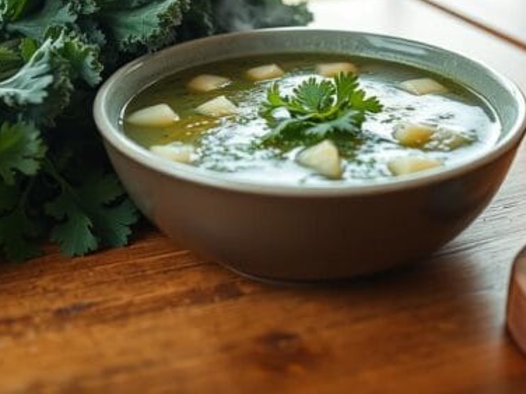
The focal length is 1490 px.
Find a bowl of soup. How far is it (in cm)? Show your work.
Location: (308, 146)
Edge pixels: (107, 146), (514, 150)
Apparent size = sqrt((514 - 107)**2 + (150 - 146)**2) = 407 px
Actual size ~ 19.5 cm
Depth = focal length * actual size / apparent size = 1490 * 19.5 / 407 = 71.4 cm
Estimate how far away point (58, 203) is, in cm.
73.7
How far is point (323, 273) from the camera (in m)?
0.680
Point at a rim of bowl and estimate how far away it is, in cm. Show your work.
Location: (304, 190)
Edge pixels: (94, 119), (522, 132)
Apparent size = sqrt((522 - 94)**2 + (132 - 119)**2) = 428 px
Actual size ~ 19.3 cm
Depth = focal length * actual size / apparent size = 1490 * 19.3 / 428 = 67.2 cm
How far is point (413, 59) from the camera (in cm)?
81.9
